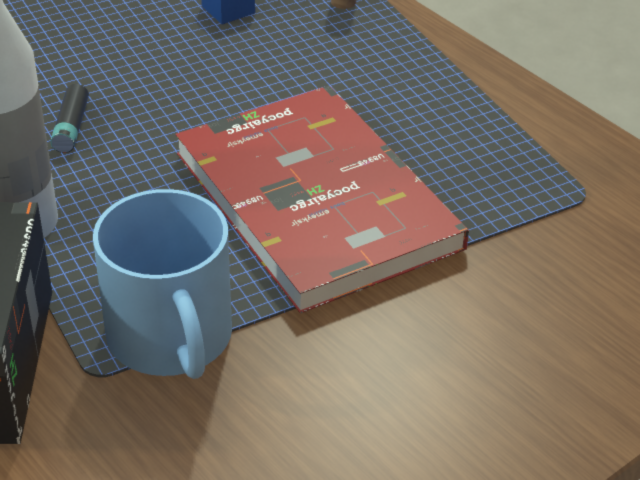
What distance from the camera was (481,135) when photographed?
3.455 ft

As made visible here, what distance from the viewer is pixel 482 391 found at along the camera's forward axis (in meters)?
0.86

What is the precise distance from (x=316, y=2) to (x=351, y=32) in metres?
0.06

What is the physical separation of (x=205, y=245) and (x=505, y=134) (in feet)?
0.95

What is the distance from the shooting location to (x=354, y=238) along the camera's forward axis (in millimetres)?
933

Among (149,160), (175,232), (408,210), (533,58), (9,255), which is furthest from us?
(533,58)

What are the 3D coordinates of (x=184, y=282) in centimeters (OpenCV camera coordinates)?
(-8.1, 2.5, 81.2)

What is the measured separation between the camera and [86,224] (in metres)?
0.97

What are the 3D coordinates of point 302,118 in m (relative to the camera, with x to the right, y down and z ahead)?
(-0.013, -0.093, 1.034)

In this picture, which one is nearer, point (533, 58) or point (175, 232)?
point (175, 232)

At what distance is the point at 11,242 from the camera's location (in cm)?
83.3

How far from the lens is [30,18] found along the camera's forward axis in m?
1.17

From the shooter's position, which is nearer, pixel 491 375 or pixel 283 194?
pixel 491 375

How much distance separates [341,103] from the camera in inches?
41.31

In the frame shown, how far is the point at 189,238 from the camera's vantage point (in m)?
0.89

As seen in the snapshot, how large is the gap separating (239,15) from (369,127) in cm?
20.7

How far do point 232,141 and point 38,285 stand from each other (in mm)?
211

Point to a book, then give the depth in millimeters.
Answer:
(319, 197), 965 millimeters
